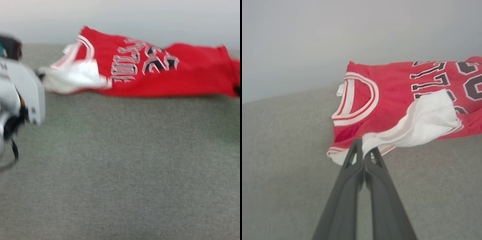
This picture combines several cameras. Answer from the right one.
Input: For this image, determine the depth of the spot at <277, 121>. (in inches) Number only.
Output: 11.1
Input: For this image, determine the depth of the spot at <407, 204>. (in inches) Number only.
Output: 8.2
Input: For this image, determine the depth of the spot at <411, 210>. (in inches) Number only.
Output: 8.0
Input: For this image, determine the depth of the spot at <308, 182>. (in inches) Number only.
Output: 8.9
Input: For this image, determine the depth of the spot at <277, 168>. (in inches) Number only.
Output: 9.4
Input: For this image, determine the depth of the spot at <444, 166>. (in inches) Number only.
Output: 8.9
